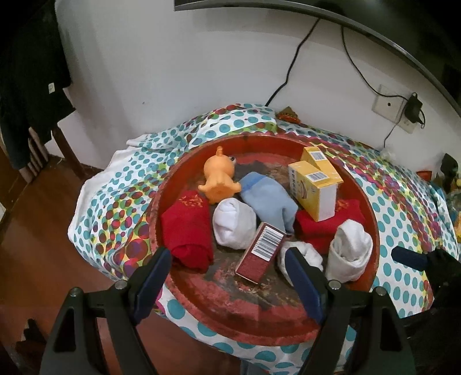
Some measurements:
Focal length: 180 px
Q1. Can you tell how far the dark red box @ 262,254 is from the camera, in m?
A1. 0.173 metres.

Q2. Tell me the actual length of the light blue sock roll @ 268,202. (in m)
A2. 0.097 metres.

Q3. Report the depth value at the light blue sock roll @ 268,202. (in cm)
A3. 21.1 centimetres.

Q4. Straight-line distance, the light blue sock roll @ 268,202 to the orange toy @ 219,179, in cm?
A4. 6.8 centimetres.

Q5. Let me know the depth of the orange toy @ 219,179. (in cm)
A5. 22.6 centimetres.

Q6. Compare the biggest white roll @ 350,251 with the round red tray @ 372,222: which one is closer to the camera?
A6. The biggest white roll.

